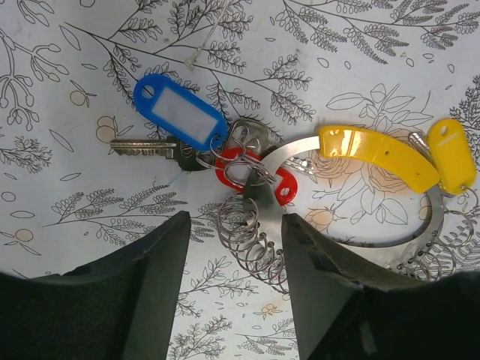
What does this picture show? It shows a robot gripper above a bunch of keys with colourful tags, metal rings and a curved metal band on a leaf-patterned surface.
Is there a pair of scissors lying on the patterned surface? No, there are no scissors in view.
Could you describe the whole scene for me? Keys with blue, red and yellow tags are gathered on a pale surface printed with leafy branches and flowers. They lie among metal rings and a curved metal band with a yellow section. Two dark gripper fingers reach in from the bottom of the view.
Determine the left-right offset of the red tag at (285, 184) from the fingertips. 28 millimeters to the right
Operator check: the curved yellow strip at (375, 150) left or right of TCP? right
In this image, how far are the gripper's fingertips from the blue-tagged key at (180, 112)? 60 millimeters
Horizontal alignment with the point at (452, 154) requires moving which way, left or right? right
